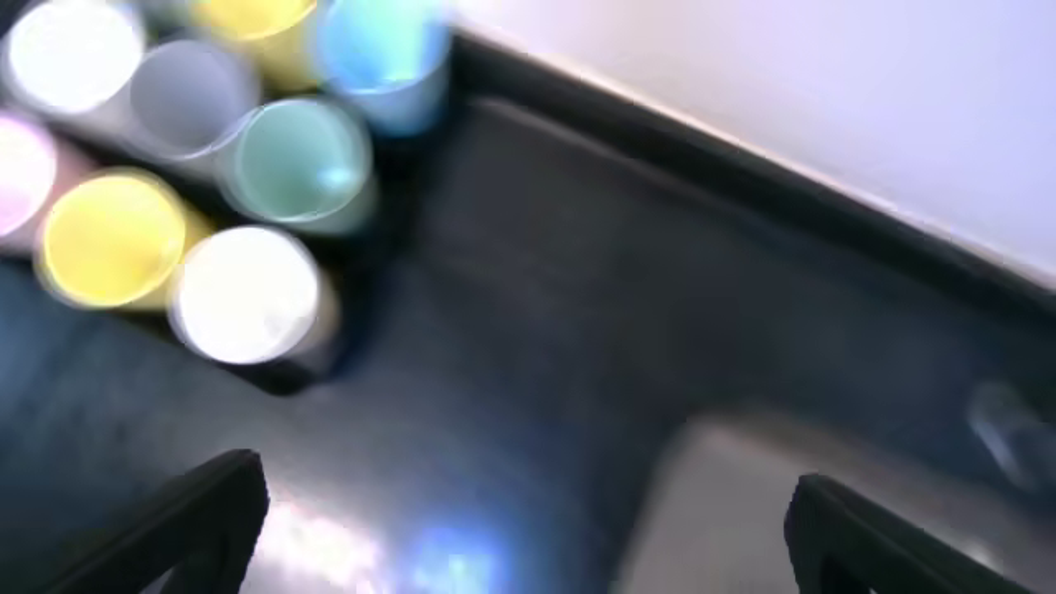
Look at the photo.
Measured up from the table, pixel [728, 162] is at 3.7 centimetres.
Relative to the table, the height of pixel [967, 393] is 0.0 centimetres.
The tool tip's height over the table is 28.7 centimetres.
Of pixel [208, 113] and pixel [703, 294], pixel [703, 294] is lower.
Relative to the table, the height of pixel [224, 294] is 8.4 centimetres.
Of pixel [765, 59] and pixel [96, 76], pixel [96, 76] is lower.
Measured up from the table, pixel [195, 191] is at 2.7 centimetres.
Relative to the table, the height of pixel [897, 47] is 15.8 centimetres.
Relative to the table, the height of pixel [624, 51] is 8.5 centimetres.
